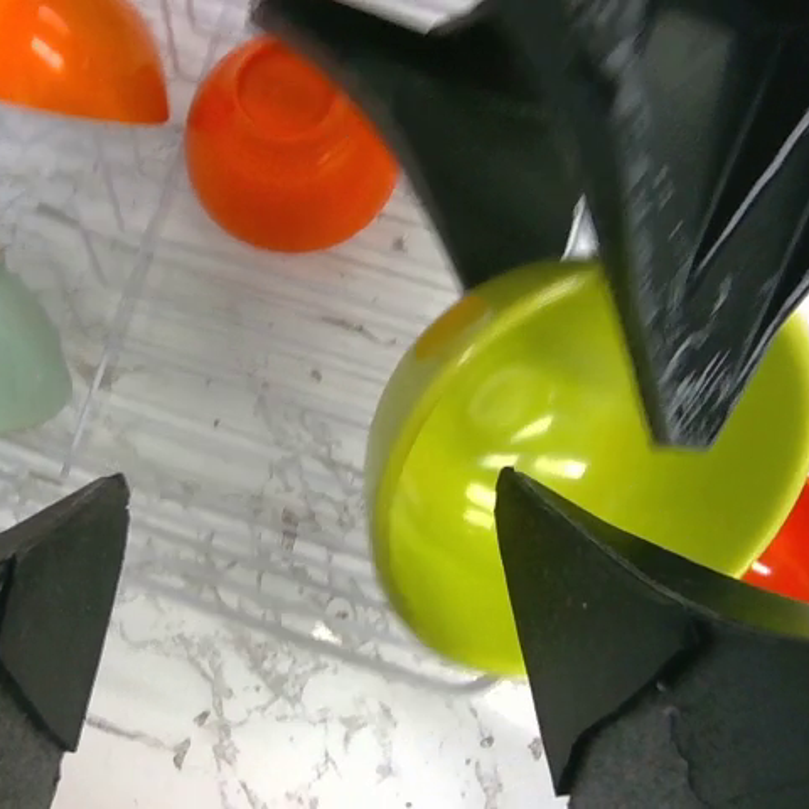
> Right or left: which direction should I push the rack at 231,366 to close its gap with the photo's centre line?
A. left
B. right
B.
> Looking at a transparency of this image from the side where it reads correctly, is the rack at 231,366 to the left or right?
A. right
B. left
B.
